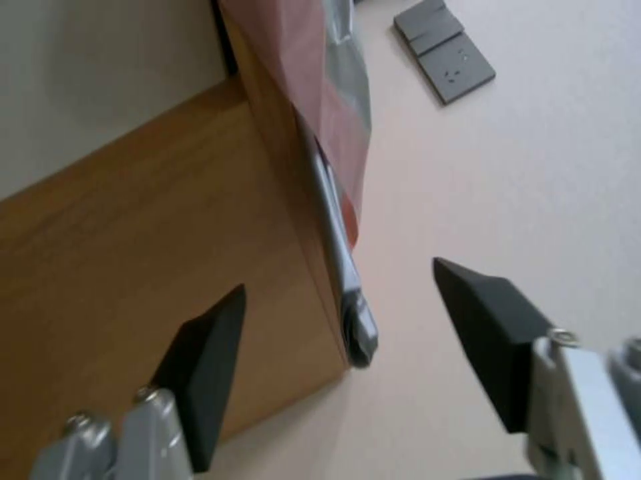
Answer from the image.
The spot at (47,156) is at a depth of 11.0 cm.
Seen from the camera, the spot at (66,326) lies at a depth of 14.7 cm.
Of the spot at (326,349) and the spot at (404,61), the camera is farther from the spot at (404,61).
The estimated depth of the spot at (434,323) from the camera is 38.4 cm.
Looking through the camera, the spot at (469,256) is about 40.4 cm away.
